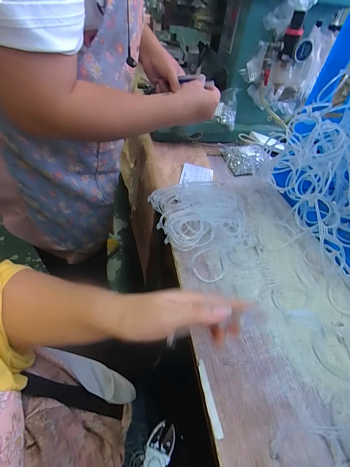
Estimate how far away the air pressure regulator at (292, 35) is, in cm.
54.6
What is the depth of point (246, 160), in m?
0.62
